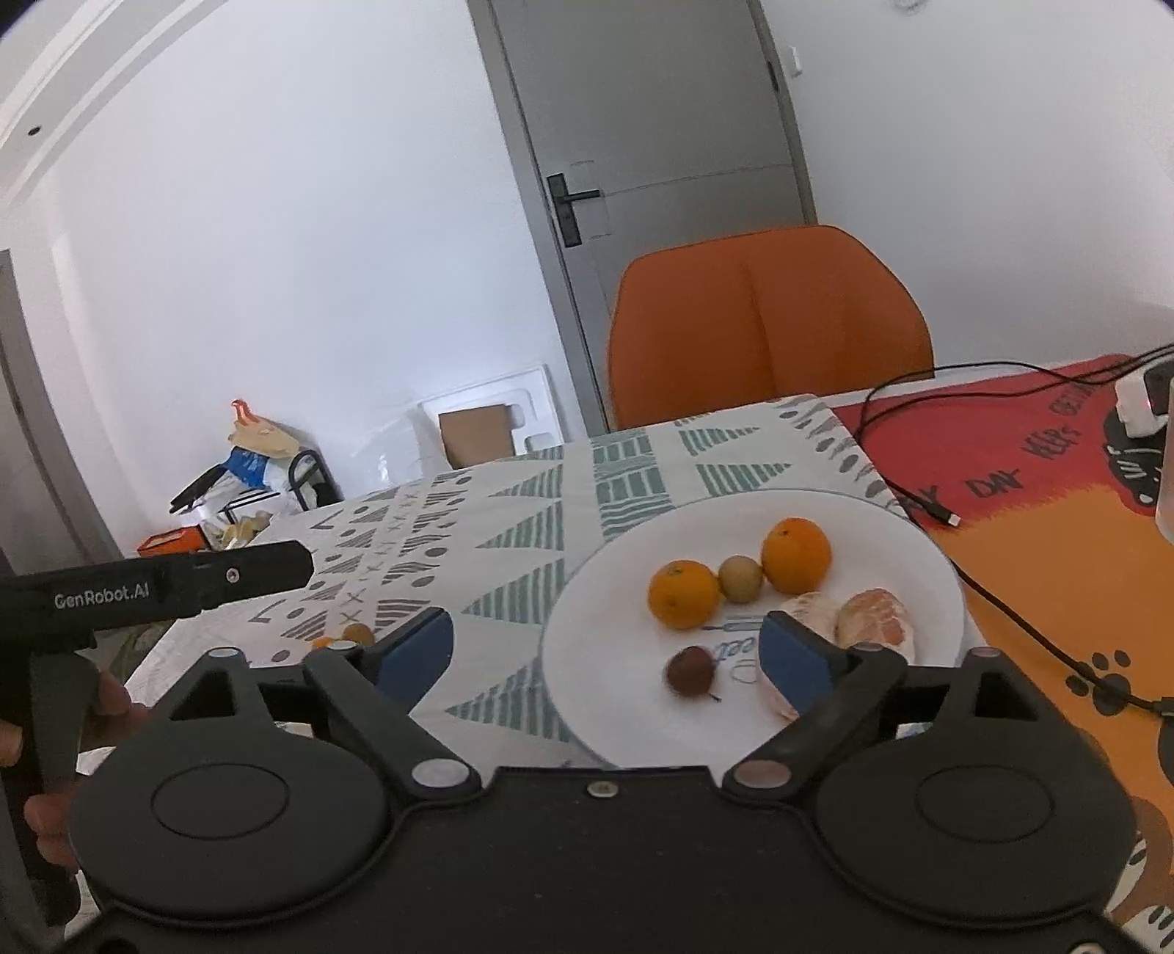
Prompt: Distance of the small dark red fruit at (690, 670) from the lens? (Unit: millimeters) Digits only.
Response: 245

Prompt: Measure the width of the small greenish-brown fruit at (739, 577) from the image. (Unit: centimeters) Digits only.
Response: 2.4

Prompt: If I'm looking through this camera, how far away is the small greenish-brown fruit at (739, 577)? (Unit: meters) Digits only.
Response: 0.288

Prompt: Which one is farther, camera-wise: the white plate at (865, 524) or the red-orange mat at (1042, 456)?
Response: red-orange mat

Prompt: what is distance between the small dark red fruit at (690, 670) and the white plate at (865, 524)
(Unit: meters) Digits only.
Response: 0.129

